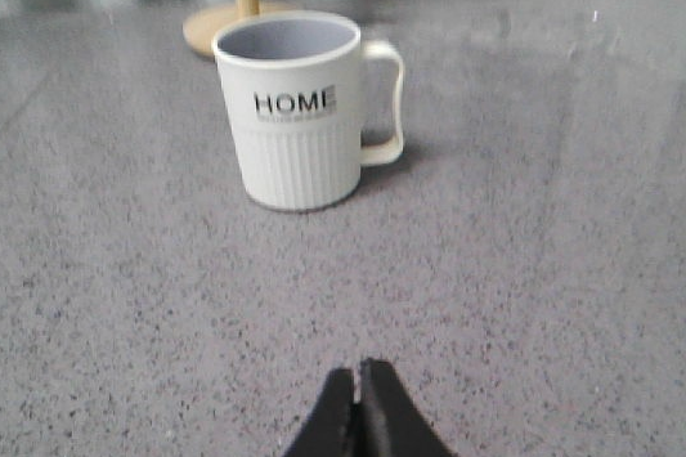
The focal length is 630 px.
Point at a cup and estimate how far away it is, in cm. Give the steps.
Location: (294, 134)
Edge pixels: (298, 12), (339, 198)
Apparent size = sqrt((339 - 298)^2 + (198 - 12)^2) = 190 px
Actual size: about 11.5 cm
Distance from the camera = focal length * actual size / apparent size = 630 * 11.5 / 190 = 38.1 cm
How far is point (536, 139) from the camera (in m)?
0.450
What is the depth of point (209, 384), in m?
0.286
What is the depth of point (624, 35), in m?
0.599
